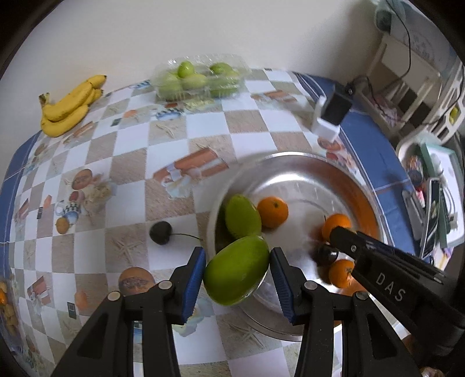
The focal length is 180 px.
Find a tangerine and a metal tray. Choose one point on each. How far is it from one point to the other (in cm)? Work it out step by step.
Tangerine: pixel (273, 210), depth ≈ 19.2 cm
Metal tray: pixel (315, 189), depth ≈ 23.7 cm
Difference across the image ≈ 7.8 cm
Depth difference = 23.7 − 19.2 = 4.5 cm
Distance = √(difference across the image² + depth difference²) = √(7.8² + 4.5²) = 9.0 cm
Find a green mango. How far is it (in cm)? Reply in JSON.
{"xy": [234, 273], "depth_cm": 10.0}
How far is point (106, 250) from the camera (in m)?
0.18
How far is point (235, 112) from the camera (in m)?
0.29
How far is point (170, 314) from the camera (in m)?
0.06
